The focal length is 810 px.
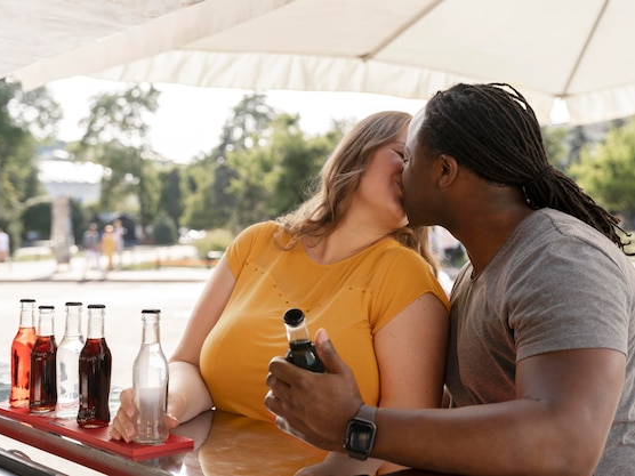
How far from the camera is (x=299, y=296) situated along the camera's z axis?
2.35 m

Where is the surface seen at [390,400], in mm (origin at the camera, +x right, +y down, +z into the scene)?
(184, 412, 2061)

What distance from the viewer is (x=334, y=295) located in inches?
89.9

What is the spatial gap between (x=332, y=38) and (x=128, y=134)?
100ft

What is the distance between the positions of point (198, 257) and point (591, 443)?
2535 cm

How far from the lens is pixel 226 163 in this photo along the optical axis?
107 feet

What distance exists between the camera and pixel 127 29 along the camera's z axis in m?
2.64

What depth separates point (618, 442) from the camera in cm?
154

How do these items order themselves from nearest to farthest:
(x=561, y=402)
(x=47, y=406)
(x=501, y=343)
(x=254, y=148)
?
(x=561, y=402)
(x=501, y=343)
(x=47, y=406)
(x=254, y=148)

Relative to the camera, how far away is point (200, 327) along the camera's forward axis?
8.04 ft

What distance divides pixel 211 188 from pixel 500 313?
30692mm

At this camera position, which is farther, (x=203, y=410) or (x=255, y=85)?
(x=255, y=85)

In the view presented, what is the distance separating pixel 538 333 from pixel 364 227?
110 centimetres

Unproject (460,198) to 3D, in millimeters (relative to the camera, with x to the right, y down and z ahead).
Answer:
(298, -83, 1684)

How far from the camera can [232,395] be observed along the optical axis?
2.27 m

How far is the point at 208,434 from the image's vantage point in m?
1.96

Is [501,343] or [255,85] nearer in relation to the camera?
[501,343]

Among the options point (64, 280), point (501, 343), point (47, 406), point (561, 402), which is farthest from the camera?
point (64, 280)

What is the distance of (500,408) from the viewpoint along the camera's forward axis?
1316mm

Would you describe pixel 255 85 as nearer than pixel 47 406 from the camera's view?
No

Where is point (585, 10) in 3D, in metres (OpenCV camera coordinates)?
(1.22, -1.04, 3.69)

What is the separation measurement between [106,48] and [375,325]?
152 centimetres

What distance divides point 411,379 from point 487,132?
691 mm
